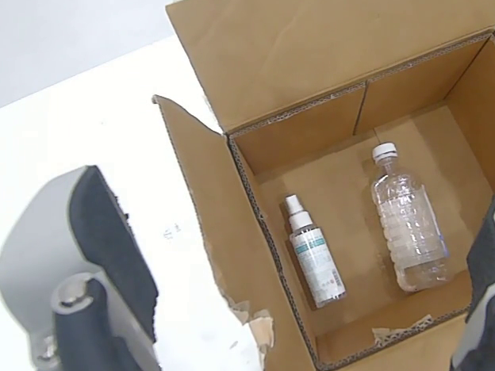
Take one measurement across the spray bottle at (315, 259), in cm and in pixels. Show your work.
Real span ~ 13.9 cm
Opposite edges: (290, 195), (332, 302)
Span in the image = sqrt((332 - 290)**2 + (302 - 195)**2) = 115 px
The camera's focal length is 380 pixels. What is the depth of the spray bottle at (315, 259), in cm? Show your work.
Distance from the camera = focal length * real span / span in the image = 380 * 13.9 / 115 = 45.9 cm
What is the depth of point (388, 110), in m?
0.48
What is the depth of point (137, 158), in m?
0.53
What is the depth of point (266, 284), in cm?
29.3
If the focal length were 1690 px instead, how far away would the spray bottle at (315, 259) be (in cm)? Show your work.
Distance from the camera = focal length * real span / span in the image = 1690 * 13.9 / 115 = 204.3 cm
